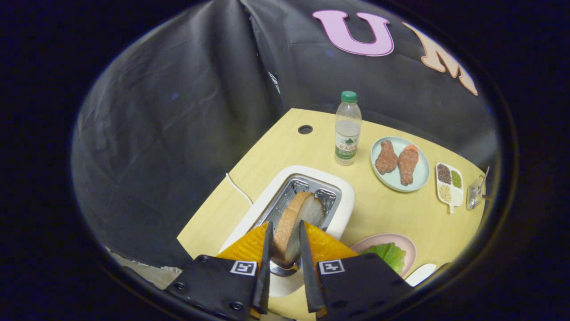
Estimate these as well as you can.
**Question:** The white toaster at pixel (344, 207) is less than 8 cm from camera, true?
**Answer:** No.

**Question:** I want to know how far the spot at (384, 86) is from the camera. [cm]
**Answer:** The spot at (384, 86) is at a depth of 36.3 cm.

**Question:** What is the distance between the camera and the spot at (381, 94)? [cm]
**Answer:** From the lens, the spot at (381, 94) is about 39.8 cm away.

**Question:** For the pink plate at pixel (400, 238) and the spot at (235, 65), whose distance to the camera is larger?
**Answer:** Of the pink plate at pixel (400, 238) and the spot at (235, 65), the more remote from the camera is the spot at (235, 65).

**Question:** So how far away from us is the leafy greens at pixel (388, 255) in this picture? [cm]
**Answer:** From the viewpoint of this photo, the leafy greens at pixel (388, 255) is 18.4 cm away.

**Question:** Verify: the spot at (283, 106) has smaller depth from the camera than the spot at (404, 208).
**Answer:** No.

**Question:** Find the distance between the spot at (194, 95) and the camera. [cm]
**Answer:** The spot at (194, 95) has a depth from the camera of 38.1 cm.

